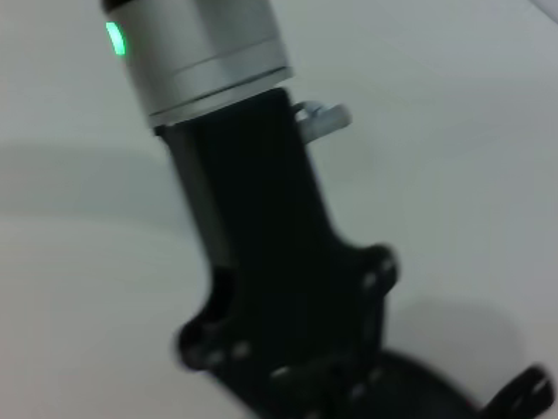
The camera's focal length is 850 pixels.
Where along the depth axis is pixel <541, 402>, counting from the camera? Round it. 39 cm
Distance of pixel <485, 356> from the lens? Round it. 41 cm
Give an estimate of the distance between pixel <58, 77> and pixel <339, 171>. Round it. 20 cm
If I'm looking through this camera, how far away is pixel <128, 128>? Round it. 52 cm
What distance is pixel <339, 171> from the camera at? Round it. 50 cm
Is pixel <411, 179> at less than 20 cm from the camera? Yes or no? No
